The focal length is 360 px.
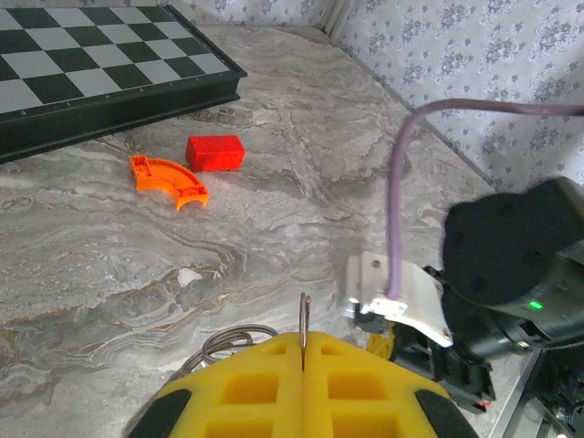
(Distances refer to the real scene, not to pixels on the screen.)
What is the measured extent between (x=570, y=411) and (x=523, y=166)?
0.460 m

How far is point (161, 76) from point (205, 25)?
0.933ft

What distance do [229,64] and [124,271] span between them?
33.1 centimetres

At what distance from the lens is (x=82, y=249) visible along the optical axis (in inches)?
12.16

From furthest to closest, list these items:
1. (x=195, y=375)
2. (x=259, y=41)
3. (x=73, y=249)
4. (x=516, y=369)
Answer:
(x=259, y=41) > (x=516, y=369) > (x=73, y=249) > (x=195, y=375)

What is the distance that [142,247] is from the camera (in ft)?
1.088

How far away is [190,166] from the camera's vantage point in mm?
412

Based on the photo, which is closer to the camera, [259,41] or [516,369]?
[516,369]

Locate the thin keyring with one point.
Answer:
(303,318)

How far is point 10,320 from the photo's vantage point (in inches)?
10.15

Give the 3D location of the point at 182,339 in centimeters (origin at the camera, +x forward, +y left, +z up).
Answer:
(29.6, 9.5, -10.0)

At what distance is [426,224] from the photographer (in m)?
0.521

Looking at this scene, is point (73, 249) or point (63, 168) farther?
point (63, 168)

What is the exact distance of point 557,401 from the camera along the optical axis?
398 millimetres

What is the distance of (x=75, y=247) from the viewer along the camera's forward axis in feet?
1.009

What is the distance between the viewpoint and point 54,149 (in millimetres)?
357

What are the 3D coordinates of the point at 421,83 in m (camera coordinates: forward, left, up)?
(0.785, -0.275, 0.300)

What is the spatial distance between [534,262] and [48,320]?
1.042 feet
